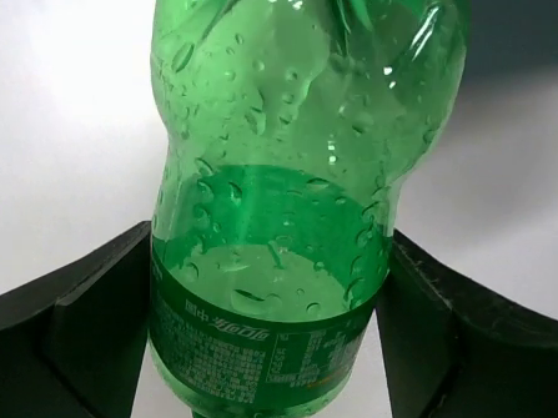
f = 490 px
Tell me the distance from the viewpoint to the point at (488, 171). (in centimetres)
37.0 cm
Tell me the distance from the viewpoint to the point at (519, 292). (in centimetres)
38.3 cm
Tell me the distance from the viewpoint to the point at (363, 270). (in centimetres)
11.2 cm
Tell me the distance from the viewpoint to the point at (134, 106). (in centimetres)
31.7 cm
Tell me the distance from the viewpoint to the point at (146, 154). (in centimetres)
32.1 cm
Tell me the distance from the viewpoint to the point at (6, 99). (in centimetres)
30.2 cm
